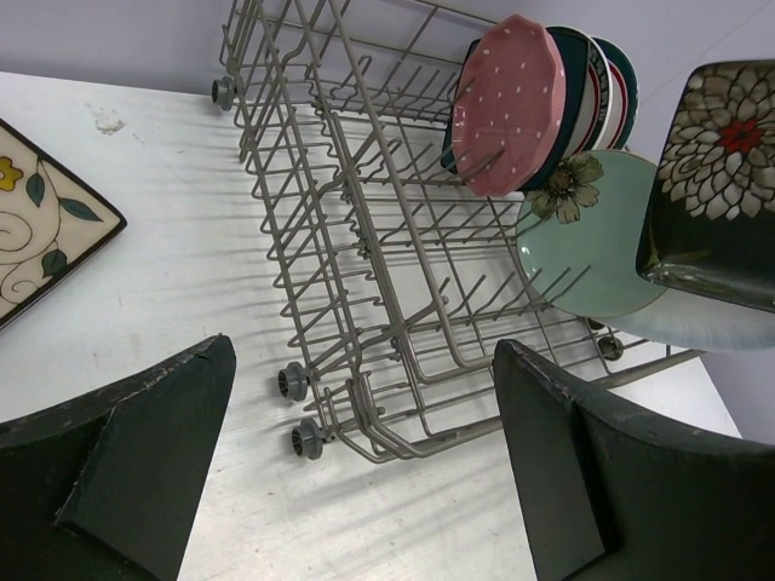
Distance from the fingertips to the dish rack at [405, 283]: 41.6cm.
